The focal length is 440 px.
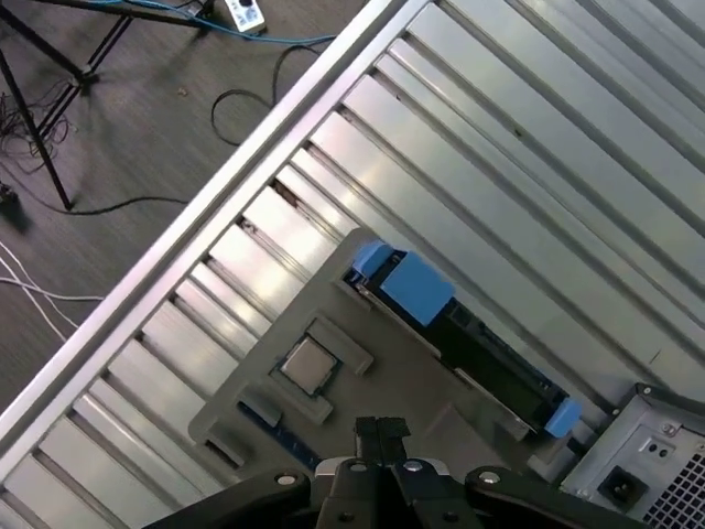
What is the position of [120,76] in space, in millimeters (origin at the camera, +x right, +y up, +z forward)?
(-632, 532, 1193)

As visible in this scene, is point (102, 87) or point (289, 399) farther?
point (102, 87)

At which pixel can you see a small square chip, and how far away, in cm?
(310, 365), 32.3 cm

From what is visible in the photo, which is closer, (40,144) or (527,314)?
(527,314)

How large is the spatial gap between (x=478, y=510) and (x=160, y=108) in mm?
1319

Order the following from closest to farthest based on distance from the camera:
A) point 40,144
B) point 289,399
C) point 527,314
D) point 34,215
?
point 289,399, point 527,314, point 40,144, point 34,215

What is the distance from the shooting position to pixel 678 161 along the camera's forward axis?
349mm

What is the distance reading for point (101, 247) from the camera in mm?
1185

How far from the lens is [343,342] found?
326 millimetres

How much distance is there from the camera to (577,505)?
3.91 inches

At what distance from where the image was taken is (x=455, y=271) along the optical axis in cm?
34.6

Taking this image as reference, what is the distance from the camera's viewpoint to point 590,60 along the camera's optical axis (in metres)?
0.352

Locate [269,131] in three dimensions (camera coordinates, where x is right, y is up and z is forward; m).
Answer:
(-0.064, 0.109, 0.347)

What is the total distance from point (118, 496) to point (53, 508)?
0.051 meters

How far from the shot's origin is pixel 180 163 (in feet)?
3.918

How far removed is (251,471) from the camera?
0.323 m

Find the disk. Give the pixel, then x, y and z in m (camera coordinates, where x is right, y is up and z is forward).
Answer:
[463, 332], at (0.049, -0.027, 0.188)

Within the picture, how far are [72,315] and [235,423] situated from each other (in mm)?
1078

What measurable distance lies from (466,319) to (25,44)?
1.502 m
